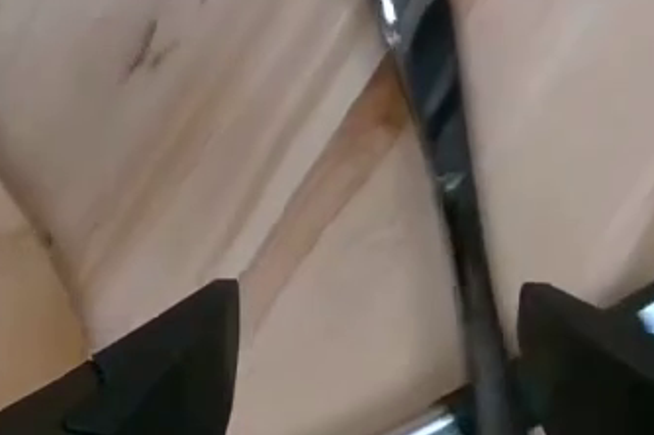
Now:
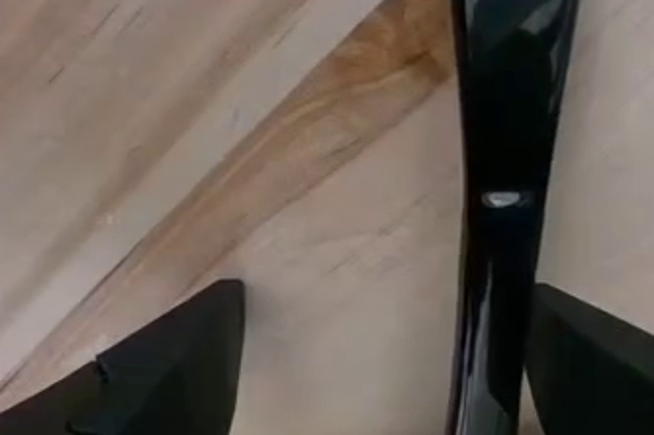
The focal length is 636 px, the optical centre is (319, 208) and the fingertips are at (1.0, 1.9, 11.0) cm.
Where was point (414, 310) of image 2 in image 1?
[418, 271]
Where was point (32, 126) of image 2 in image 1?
[175, 206]
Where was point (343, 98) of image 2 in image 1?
[350, 150]
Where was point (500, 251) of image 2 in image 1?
[460, 218]
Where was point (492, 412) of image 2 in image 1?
[485, 327]
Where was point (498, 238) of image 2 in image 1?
[457, 210]
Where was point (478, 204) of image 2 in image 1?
[442, 192]
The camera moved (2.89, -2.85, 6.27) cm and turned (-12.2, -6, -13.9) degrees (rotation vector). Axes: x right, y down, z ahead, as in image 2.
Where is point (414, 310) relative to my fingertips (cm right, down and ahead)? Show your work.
In image 1: (418, 271)
Lens distortion: small
Without the rotation = (418, 271) rotated by (12.2, 6, 13.9) degrees = (485, 167)
Shift in y = 167 - 310 = -143 px
Pixels from centre = 167 - 208 = -41 px
Depth = (focal length * move down - pixels from centre * move ahead) / shift = (636 * (-2.85) - (-41) * 6.27) / (-143) = (-1812.6 - (-257.07)) / (-143) = -1555.53 / (-143) = 10.9 cm
Right of the camera = (x - centre x) * depth / focal length = (414 - 319) * 10.9 / 636 = 1.6 cm
Down from the camera = (y - centre y) * depth / focal length = (310 - 208) * 10.9 / 636 = 1.7 cm
Offset = (right, down, depth) - fingertips = (1.6, 1.7, 10.9) - (1.0, 1.9, 11.0) = (0.6, -0.2, -0.1) cm
Between the fingers? yes
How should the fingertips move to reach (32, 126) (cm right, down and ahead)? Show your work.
In image 1: (175, 206)
Lens distortion: small
Without the rotation = (175, 206) rotated by (12.2, 6, 13.9) degrees = (261, 44)
Shift in x = 261 - 32 = 229 px
Pixels from centre = 261 - 319 = -58 px
Depth = (focal length * move right - pixels from centre * move ahead) / shift = (636 * 2.89 - (-58) * 6.27) / 229 = (1838.04 - (-363.66)) / 229 = 2201.7 / 229 = 9.6 cm
Right of the camera = (x - centre x) * depth / focal length = (32 - 319) * 9.6 / 636 = -4.3 cm
Down from the camera = (y - centre y) * depth / focal length = (126 - 208) * 9.6 / 636 = -1.2 cm
Offset = (right, down, depth) - fingertips = (-4.3, -1.2, 9.6) - (1.0, 1.9, 11.0) = (-5.3, -3.1, -1.4) cm
Between the fingers? no
